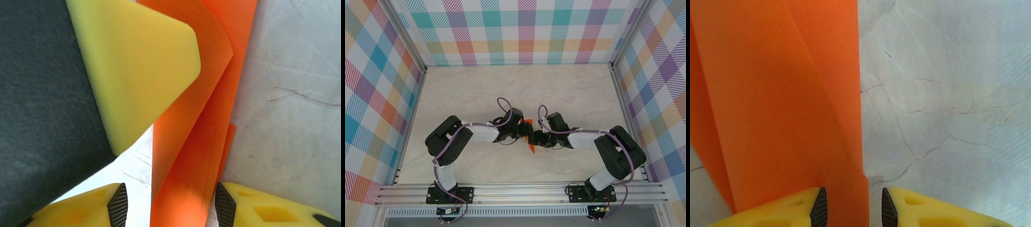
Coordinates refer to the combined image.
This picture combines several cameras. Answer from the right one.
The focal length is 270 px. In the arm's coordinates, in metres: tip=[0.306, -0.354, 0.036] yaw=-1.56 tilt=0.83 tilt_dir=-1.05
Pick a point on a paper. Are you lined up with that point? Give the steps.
Paper: at (774, 105)
Going straight down, the gripper lands at: (831, 190)
Offset right in the image ≈ -0.021 m
Offset up in the image ≈ 0.033 m
Image right, in the arm's axes = (cos(yaw), sin(yaw)) = (cos(-1.56), sin(-1.56)) = (0.011, -1.000)
Image up, in the arm's axes = (-sin(yaw), cos(yaw)) = (1.000, 0.011)
Move = offset right * image right + offset up * image up = -0.021 * (0.011, -1.000) + 0.033 * (1.000, 0.011) = (0.033, 0.021) m
Target = tip + move = (0.306, -0.354) + (0.033, 0.021) = (0.339, -0.333) m
Length of the move = sqrt(0.033^2 + 0.021^2) = 0.039 m
Lined up (within 0.02 m)? 0.039 >= 0.02, so no
